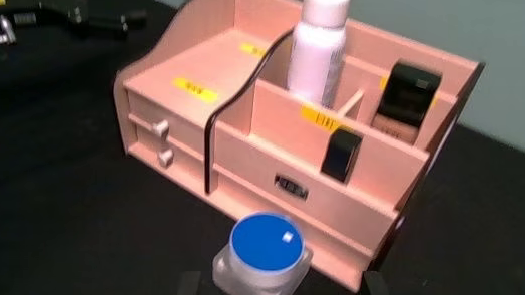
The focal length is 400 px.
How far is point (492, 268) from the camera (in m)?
0.35
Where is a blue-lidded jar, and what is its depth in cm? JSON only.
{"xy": [260, 264], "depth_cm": 27.1}
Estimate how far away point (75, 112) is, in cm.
45.9
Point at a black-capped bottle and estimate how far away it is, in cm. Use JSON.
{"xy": [405, 98], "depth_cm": 30.7}
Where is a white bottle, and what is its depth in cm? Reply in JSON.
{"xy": [318, 42], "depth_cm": 30.6}
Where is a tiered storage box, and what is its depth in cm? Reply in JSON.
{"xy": [170, 68], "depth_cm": 39.4}
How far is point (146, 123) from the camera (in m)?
0.38
